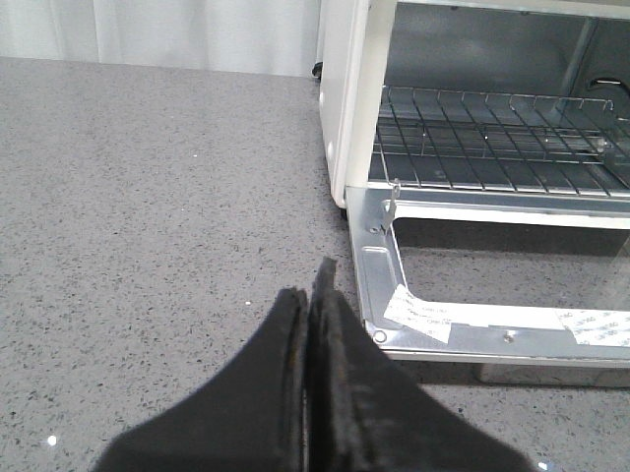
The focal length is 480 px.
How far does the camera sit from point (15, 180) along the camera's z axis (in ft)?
1.43

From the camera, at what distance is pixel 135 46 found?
702 millimetres

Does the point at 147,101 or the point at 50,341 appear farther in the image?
the point at 147,101

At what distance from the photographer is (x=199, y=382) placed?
276 mm

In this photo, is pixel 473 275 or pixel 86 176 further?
pixel 86 176

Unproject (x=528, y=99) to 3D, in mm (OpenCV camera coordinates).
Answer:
(246, -133, 564)

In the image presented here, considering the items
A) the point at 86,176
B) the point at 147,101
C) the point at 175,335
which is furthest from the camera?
the point at 147,101

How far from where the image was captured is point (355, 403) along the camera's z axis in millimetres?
69

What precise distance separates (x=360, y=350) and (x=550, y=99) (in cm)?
56.4

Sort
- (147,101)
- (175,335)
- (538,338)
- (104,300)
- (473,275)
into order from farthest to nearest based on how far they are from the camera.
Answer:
(147,101) > (473,275) > (104,300) > (175,335) > (538,338)

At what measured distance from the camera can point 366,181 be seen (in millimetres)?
390

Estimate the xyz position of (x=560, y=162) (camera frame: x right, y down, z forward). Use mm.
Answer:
(242, -51, 480)

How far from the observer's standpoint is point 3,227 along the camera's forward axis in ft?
1.24

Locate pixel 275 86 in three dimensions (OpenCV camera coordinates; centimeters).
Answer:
(-5.8, -18.3, 68.9)

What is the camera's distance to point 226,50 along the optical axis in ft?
2.34

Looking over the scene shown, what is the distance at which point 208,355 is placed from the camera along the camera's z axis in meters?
0.29

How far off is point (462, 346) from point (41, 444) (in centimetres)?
22.2

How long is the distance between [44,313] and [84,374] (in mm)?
61

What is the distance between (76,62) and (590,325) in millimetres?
715

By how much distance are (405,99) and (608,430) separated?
387 millimetres

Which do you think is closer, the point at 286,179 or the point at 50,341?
the point at 50,341

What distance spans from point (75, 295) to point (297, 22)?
51.9 centimetres

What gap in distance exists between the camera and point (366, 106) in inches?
13.86
